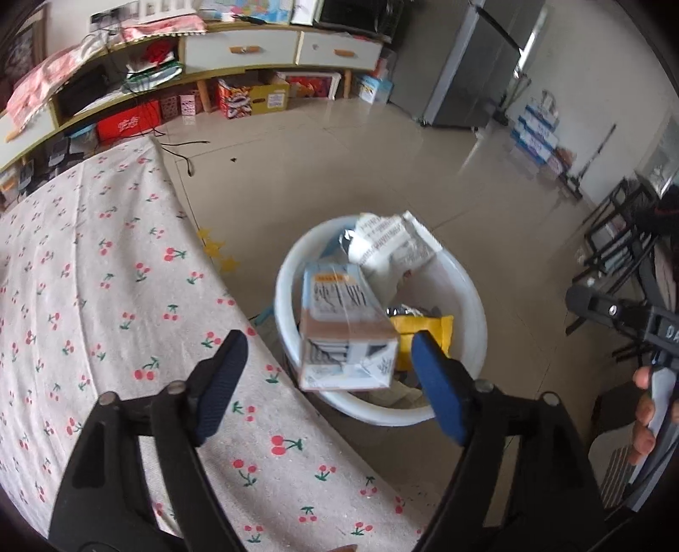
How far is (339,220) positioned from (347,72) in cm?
127.4

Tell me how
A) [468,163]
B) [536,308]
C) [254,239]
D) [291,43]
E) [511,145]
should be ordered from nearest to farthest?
[254,239], [536,308], [291,43], [468,163], [511,145]

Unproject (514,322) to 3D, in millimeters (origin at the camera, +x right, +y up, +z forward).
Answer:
(544, -162, 611)

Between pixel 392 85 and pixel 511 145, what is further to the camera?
pixel 511 145

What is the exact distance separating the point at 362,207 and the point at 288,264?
0.562 meters

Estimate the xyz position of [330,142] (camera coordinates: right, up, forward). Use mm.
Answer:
(7, 465, 896)

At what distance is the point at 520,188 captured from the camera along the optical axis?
3.904 ft

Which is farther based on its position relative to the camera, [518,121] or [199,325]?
[518,121]

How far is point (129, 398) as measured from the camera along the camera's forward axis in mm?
106

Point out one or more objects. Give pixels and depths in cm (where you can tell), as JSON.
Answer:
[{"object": "white trash bin", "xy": [462, 292], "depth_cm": 23.3}, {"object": "low cabinet", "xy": [263, 51], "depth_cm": 75.3}, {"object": "grey fridge", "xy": [479, 63]}, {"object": "cherry-print cloth", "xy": [106, 276], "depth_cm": 14.2}]

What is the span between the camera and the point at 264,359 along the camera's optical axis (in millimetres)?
148

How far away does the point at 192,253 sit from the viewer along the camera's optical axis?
0.177m

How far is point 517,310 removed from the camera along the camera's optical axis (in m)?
0.639

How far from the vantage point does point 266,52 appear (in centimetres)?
76.5

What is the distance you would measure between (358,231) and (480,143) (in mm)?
1740

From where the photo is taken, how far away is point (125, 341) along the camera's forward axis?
0.410ft

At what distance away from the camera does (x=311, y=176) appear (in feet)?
2.451

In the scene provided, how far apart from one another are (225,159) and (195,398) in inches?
31.81
